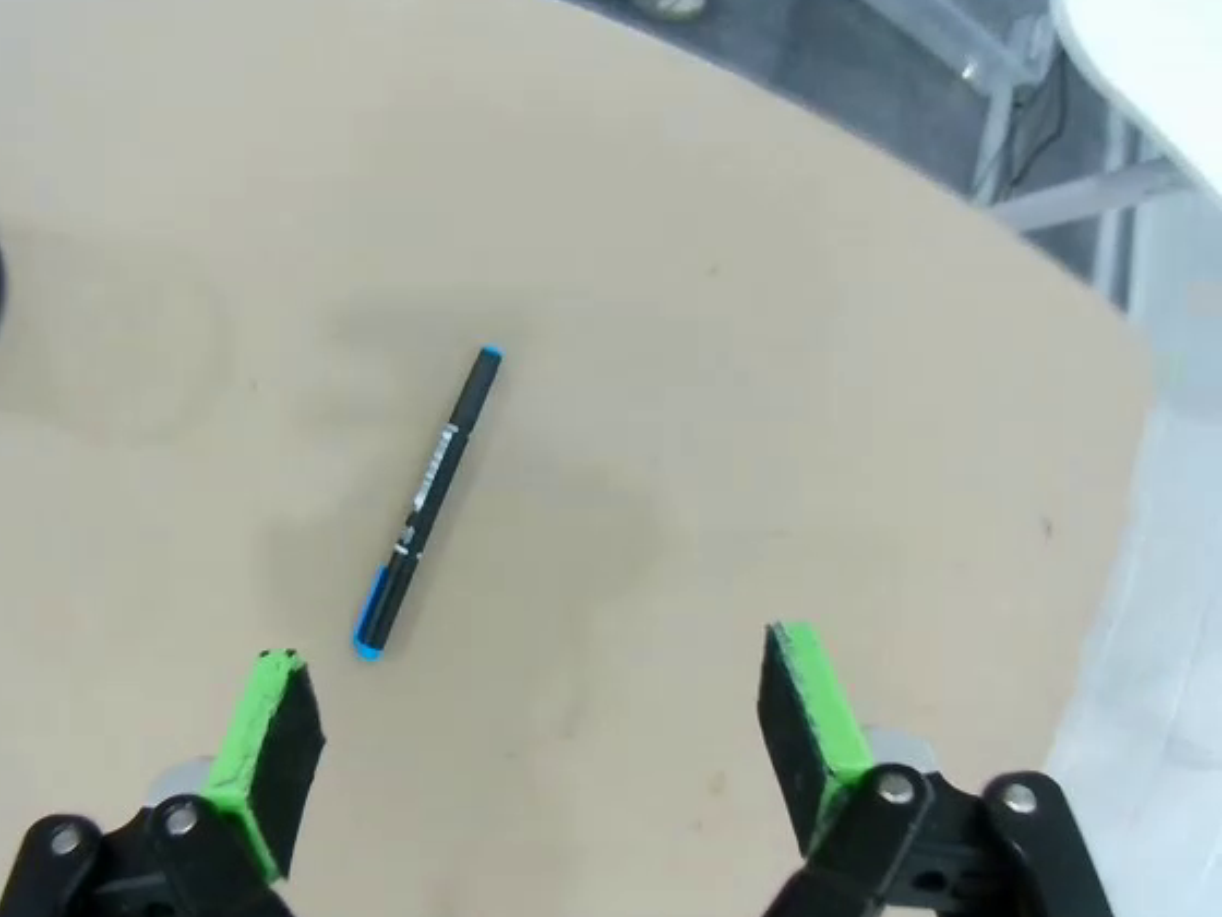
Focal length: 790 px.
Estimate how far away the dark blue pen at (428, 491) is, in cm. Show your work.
Actual size ≈ 13.1 cm
Edge pixels: (361, 656), (489, 345)
Apparent size = √((489 − 361)² + (656 − 345)²) = 336 px
Depth = focal length × actual size / apparent size = 790 × 13.1 / 336 = 30.8 cm
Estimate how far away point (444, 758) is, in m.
0.316
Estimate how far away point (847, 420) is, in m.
0.339
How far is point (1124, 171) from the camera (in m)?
0.589
